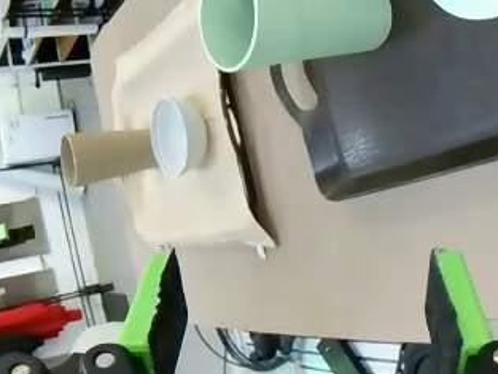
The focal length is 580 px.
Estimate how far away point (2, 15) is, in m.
2.790
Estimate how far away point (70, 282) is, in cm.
408.3
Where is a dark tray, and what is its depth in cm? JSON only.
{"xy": [454, 94], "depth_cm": 48.1}
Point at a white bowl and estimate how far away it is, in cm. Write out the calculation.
Pixel: (178, 124)
Edge pixels: (178, 101), (178, 175)
Apparent size = 175 - 101 = 74 px
True size ≈ 10.7 cm
Depth = focal length · true size / apparent size = 580 · 10.7 / 74 = 83.9 cm
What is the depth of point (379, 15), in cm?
51.2
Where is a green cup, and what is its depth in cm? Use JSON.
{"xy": [263, 15], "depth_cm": 42.0}
